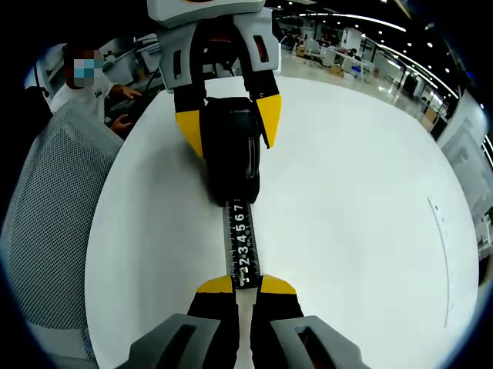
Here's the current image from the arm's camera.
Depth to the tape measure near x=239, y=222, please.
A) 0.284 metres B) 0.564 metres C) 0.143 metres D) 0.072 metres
C
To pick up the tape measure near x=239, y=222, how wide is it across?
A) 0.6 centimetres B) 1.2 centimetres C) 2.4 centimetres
C
